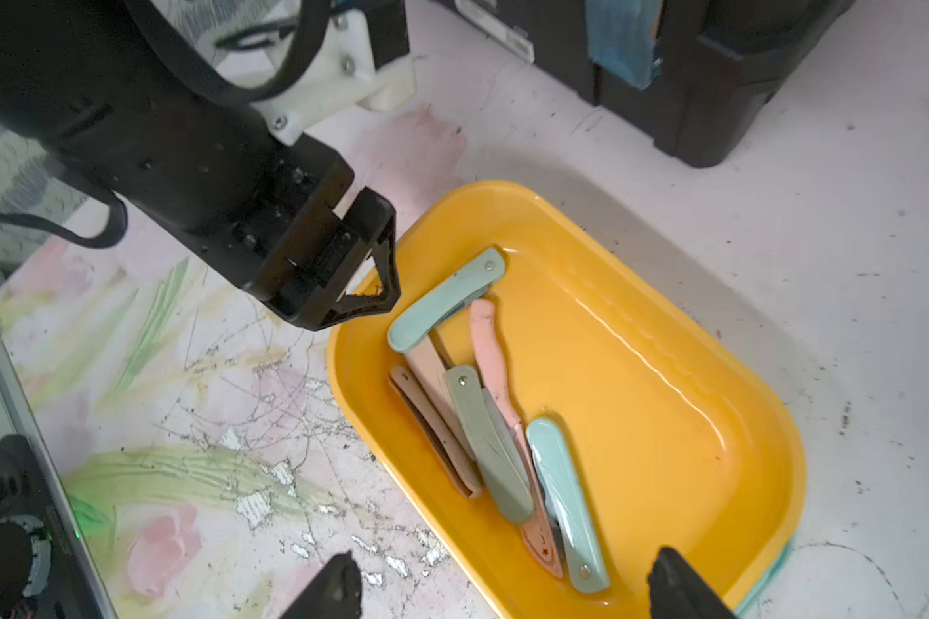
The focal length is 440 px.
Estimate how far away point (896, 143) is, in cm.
28.6
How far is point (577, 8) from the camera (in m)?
0.254
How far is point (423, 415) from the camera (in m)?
0.287
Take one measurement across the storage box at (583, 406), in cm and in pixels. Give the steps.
Physical size ≈ 16.2 cm
Edges: (446, 547), (679, 309)
Size in the image = √((679 - 446)² + (547 - 309)²) = 333 px
